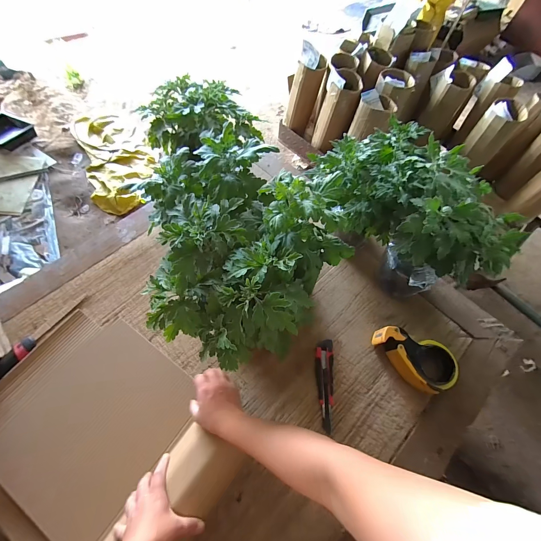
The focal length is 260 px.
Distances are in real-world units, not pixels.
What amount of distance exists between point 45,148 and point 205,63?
1.345 metres

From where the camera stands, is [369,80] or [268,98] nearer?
[369,80]

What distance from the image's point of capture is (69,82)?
1.790 metres

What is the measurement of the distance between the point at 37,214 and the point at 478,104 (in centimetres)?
210.7

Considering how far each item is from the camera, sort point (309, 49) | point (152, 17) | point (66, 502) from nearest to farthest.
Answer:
point (66, 502) → point (309, 49) → point (152, 17)

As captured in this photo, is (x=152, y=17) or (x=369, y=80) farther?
(x=152, y=17)

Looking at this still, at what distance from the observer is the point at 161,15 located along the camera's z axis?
1962mm

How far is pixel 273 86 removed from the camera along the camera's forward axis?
2083mm

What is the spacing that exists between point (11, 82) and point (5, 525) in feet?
7.741

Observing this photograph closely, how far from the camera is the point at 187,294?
1.362 feet

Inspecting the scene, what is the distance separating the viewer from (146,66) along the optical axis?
6.476ft

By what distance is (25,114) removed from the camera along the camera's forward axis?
63.76 inches

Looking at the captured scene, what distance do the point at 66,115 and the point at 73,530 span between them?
2.135 metres

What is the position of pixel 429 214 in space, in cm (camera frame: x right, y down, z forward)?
(26.9, -9.4, 44.5)

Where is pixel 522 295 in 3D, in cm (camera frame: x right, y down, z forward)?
(152.4, 15.0, 160.0)

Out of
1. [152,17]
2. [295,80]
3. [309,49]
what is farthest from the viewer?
[152,17]

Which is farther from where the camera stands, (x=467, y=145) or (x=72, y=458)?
(x=467, y=145)

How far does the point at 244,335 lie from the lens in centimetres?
38.5

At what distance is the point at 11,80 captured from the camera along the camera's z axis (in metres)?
1.688

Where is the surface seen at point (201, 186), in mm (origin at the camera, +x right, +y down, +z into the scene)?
(-131, -159, 498)

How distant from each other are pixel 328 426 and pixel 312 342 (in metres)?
0.176

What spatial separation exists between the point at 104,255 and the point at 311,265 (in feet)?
1.942

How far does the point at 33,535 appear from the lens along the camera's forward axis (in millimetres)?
478
